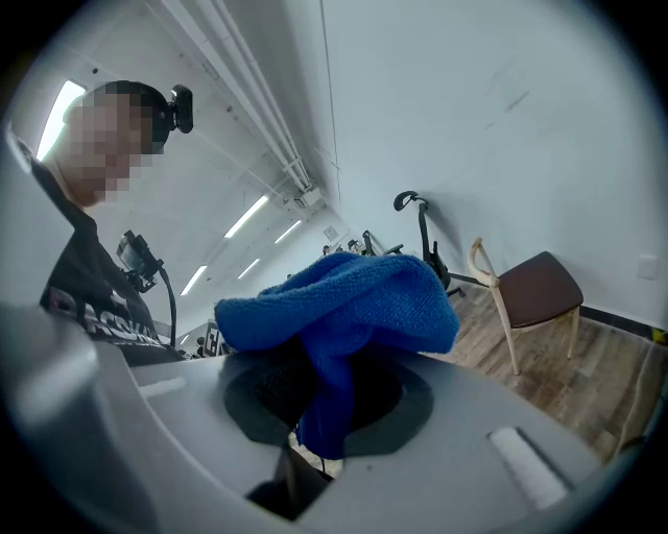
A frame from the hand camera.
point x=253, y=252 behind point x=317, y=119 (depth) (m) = 3.39
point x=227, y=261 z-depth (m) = 4.19
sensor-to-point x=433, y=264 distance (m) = 1.12
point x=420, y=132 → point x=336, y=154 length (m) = 1.52
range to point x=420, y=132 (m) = 0.71
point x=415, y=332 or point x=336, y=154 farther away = point x=336, y=154
